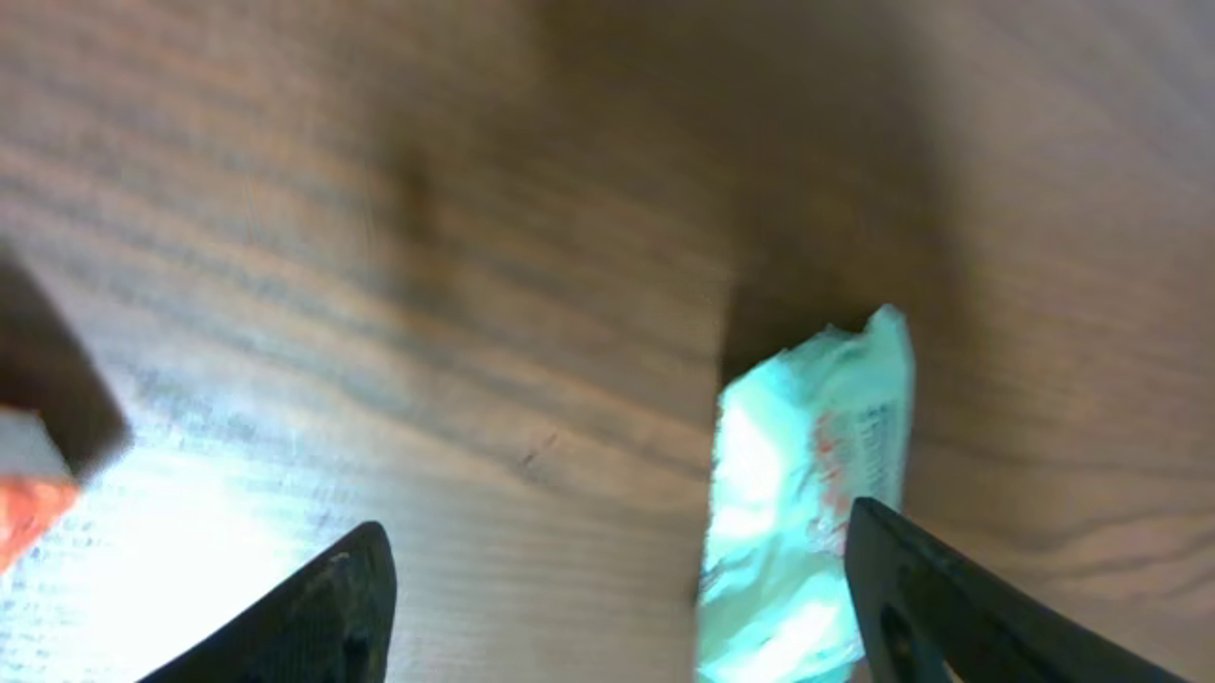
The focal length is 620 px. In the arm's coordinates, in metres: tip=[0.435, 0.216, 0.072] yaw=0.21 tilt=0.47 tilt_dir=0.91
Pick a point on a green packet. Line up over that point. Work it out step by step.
Green packet: at (817, 410)
Going straight down, the gripper lands at: (496, 429)
Offset right in the picture ≈ 0.089 m
Offset up in the picture ≈ 0.004 m
Picture right, in the arm's axes = (cos(yaw), sin(yaw)) = (cos(0.21), sin(0.21)) = (0.978, 0.208)
Picture up, in the arm's axes = (-sin(yaw), cos(yaw)) = (-0.208, 0.978)
Move = offset right × picture right + offset up × picture up = 0.089 × (0.978, 0.208) + 0.004 × (-0.208, 0.978) = (0.086, 0.022) m
New position = tip + move = (0.435, 0.216) + (0.086, 0.022) = (0.521, 0.238) m
Distance to move = √(0.086² + 0.022²) = 0.089 m
Lined up before moving (within 0.02 m)? 0.089 ≥ 0.02, so no
